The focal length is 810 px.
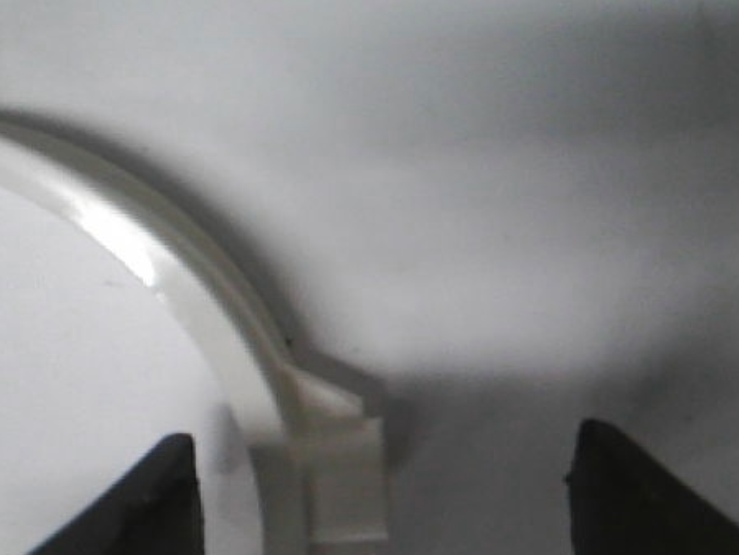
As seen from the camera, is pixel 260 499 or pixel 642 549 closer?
pixel 642 549

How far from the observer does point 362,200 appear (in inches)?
5.11

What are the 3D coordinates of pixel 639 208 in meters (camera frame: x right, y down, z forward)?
(0.043, -0.011, 0.129)

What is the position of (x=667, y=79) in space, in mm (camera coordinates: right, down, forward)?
(47, -31, 126)

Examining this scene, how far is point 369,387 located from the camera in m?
0.134

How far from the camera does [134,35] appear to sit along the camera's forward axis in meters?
0.127

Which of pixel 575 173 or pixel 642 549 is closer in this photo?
pixel 642 549

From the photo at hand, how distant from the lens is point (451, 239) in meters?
0.131

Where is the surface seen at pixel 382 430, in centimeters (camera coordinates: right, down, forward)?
(0.2, 2.3, 12.3)

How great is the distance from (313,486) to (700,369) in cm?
6.6

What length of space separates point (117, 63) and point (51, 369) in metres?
0.051

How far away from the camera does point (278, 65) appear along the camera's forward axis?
127 millimetres

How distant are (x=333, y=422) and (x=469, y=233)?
0.121 feet

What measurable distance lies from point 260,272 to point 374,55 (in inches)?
1.53

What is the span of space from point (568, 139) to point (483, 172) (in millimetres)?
14

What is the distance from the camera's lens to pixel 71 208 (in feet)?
0.367

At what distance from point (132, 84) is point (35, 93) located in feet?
0.050

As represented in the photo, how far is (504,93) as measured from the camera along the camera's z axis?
0.127 meters

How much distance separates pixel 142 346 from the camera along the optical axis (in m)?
0.134

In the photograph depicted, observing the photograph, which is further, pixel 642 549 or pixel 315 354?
pixel 315 354

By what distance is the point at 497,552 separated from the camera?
0.452 feet
